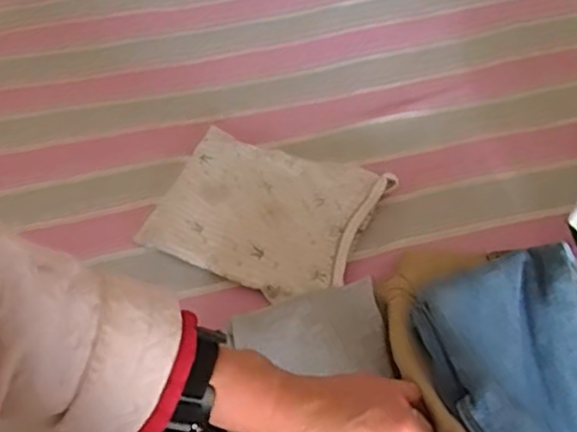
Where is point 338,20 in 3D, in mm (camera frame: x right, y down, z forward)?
(72, -284, 953)

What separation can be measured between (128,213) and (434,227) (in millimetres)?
331

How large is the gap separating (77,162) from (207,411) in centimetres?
47.8

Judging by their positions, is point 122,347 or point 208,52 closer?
point 122,347

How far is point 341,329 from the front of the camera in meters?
0.541

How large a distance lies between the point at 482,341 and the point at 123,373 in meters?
0.278

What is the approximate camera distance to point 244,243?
2.195 ft

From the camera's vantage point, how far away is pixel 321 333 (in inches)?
21.29

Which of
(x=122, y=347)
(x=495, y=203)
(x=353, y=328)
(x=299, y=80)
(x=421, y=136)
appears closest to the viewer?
(x=122, y=347)

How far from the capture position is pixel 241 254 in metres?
0.660

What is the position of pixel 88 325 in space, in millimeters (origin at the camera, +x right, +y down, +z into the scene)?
(-109, 60, 355)

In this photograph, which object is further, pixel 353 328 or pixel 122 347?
pixel 353 328

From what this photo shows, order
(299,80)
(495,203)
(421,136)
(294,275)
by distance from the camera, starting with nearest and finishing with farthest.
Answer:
(294,275), (495,203), (421,136), (299,80)

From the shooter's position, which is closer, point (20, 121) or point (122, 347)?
point (122, 347)

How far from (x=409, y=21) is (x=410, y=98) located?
0.163 m

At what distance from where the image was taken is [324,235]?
66.2 cm

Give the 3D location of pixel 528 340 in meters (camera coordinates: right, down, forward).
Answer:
(0.198, 0.103, 0.549)

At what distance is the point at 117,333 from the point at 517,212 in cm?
49.9

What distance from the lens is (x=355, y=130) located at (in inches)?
31.95

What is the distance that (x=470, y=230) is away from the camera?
0.701 metres

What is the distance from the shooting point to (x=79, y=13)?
38.56 inches

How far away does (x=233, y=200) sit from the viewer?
710 mm

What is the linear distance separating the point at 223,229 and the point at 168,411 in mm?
328
